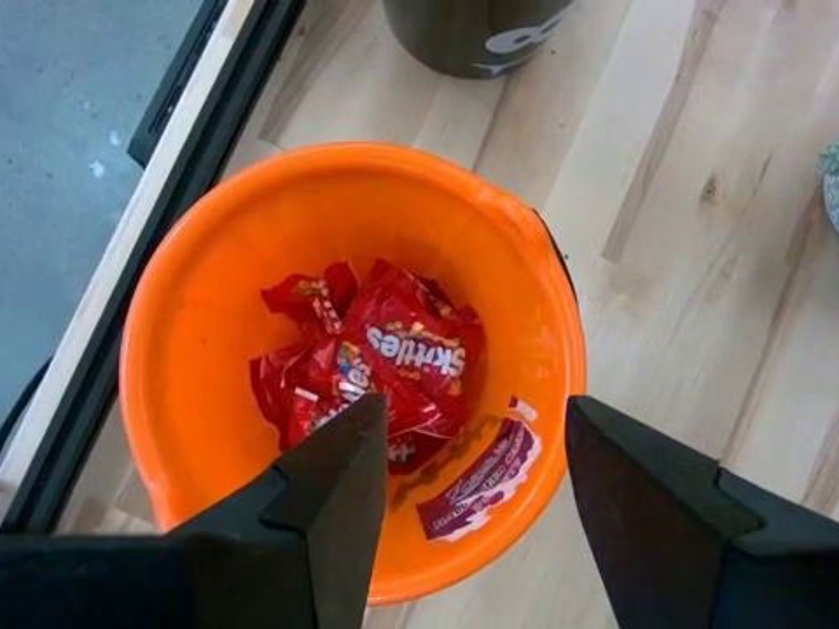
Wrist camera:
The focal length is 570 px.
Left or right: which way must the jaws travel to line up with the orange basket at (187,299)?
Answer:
Left.
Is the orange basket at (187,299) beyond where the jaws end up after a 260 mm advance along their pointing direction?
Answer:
No.
